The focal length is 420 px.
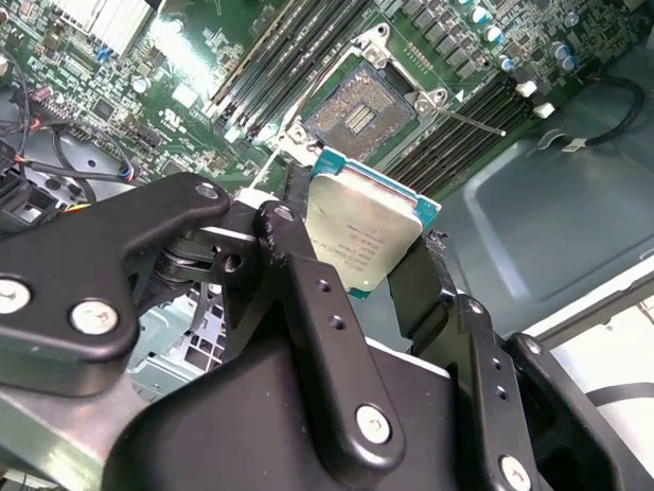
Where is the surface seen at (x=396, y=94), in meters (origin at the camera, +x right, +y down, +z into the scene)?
(0.046, -0.098, 0.271)

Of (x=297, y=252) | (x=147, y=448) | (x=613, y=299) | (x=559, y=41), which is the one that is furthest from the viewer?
(x=559, y=41)

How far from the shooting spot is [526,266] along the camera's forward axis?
0.742 ft

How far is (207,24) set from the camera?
0.825ft

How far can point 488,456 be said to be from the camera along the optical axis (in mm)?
67

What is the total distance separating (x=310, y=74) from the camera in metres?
0.265

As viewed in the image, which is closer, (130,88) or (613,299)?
(613,299)

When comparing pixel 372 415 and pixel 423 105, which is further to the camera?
pixel 423 105

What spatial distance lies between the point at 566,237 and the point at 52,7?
0.321 m

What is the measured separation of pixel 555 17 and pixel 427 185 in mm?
127

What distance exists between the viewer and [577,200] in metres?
0.227

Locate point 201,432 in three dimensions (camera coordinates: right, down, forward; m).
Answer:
(-0.017, 0.025, 0.056)

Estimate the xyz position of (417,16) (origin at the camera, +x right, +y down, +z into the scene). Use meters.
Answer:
(0.053, -0.135, 0.244)

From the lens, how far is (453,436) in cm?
7.6

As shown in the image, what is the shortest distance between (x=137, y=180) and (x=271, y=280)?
256 millimetres

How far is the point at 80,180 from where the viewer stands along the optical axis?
29.6 centimetres

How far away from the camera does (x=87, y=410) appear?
59 millimetres

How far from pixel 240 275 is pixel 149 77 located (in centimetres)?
21.9

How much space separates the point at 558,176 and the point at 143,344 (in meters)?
0.295

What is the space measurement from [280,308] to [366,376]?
2.6 centimetres

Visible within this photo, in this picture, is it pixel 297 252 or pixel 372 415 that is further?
pixel 297 252

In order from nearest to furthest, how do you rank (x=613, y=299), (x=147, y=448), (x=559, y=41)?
1. (x=147, y=448)
2. (x=613, y=299)
3. (x=559, y=41)

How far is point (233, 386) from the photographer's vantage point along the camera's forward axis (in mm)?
65
